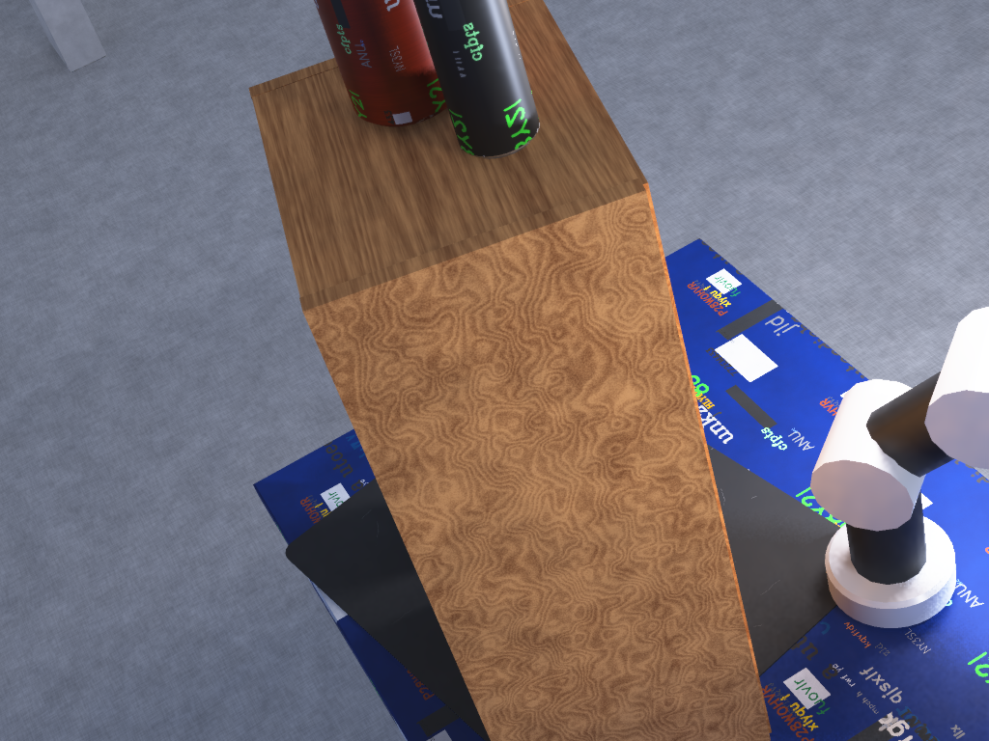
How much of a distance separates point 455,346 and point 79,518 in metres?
1.97

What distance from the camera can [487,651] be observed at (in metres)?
1.16

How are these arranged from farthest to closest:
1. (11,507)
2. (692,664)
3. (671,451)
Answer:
(11,507), (692,664), (671,451)

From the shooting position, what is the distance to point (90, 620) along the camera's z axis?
2.61 meters

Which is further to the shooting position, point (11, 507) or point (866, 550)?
point (11, 507)

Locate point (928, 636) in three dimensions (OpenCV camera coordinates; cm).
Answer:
(37.1, 22.8, 135.8)

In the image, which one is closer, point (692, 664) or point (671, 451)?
point (671, 451)

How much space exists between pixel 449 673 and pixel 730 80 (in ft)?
6.84

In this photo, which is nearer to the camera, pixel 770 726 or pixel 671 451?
pixel 671 451

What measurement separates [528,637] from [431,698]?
12.00 inches

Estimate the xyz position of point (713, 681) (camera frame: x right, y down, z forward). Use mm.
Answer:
(172, 245, 1251)

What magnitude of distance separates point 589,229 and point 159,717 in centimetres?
170.2

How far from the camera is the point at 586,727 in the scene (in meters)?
1.25

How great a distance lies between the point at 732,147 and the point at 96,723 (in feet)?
5.25

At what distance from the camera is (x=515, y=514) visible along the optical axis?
3.542ft

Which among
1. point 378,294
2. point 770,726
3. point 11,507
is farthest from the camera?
point 11,507

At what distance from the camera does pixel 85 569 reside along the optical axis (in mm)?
2696

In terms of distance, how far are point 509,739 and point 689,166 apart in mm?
2015

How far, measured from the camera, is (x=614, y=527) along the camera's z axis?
3.645 ft

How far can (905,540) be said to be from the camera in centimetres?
132.6

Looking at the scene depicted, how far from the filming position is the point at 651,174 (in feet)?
10.19

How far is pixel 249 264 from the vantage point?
3.22 metres

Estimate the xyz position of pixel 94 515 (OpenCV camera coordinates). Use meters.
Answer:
(-0.703, 0.255, 2.789)
